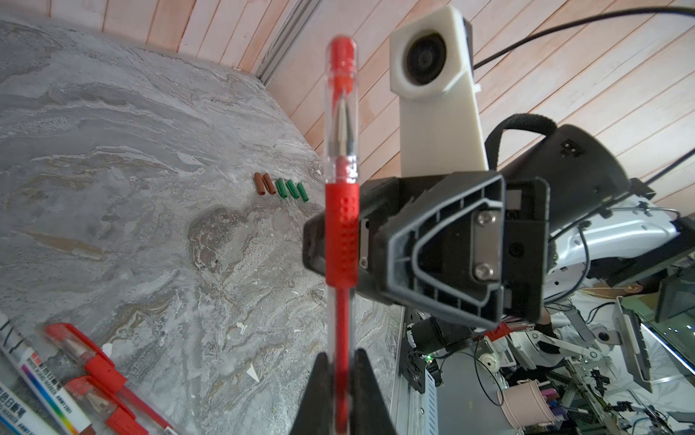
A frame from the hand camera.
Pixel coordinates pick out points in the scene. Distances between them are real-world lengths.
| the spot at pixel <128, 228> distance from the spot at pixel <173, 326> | 10.7 cm. |
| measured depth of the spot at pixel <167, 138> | 35.0 cm. |
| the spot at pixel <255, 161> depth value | 47.8 cm. |
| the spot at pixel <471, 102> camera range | 11.7 cm. |
